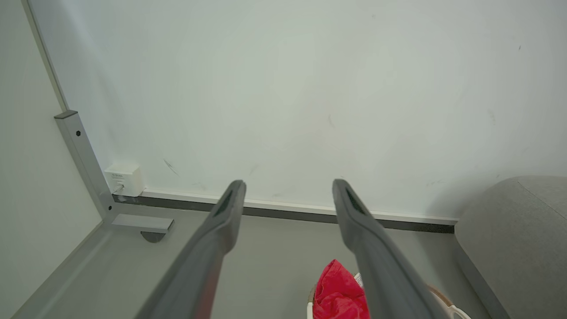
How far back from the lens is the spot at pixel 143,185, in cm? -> It's about 72.3 centimetres away.
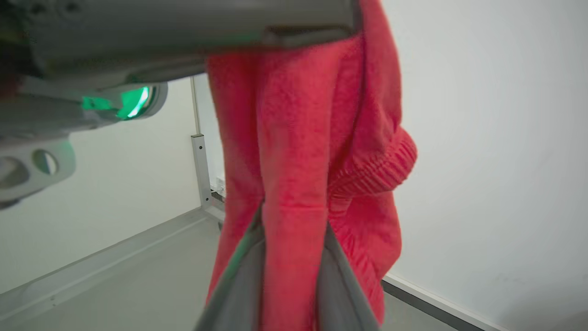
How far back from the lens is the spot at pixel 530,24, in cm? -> It's about 33.6 centimetres away.
